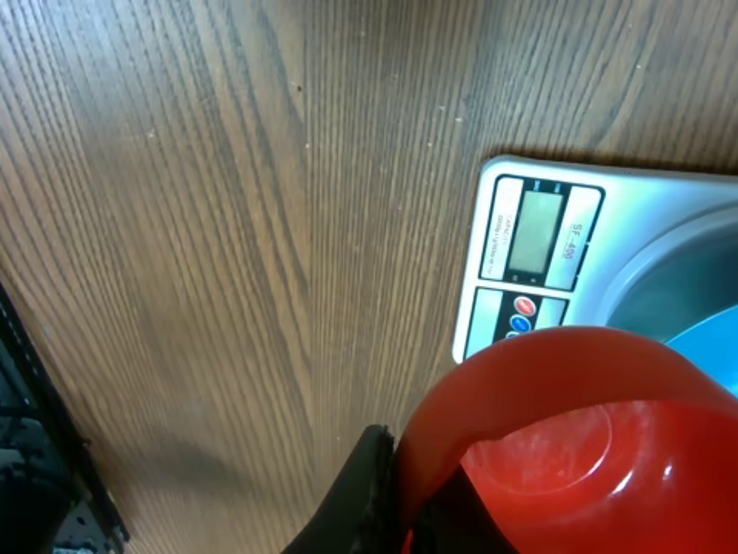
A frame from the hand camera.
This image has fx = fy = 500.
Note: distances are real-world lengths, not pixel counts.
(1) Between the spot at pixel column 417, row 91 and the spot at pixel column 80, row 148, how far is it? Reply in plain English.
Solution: The spot at pixel column 80, row 148 and the spot at pixel column 417, row 91 sit about 184 mm from each other.
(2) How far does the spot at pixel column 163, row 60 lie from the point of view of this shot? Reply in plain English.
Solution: From where the picture was taken, the spot at pixel column 163, row 60 is about 249 mm away.
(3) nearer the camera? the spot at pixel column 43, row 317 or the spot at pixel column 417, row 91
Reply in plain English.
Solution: Of the spot at pixel column 43, row 317 and the spot at pixel column 417, row 91, the shallower in depth is the spot at pixel column 417, row 91.
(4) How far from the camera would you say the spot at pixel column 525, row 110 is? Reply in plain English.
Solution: The distance between the lens and the spot at pixel column 525, row 110 is 243 mm.
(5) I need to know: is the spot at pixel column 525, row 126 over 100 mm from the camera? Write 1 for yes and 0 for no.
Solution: 1
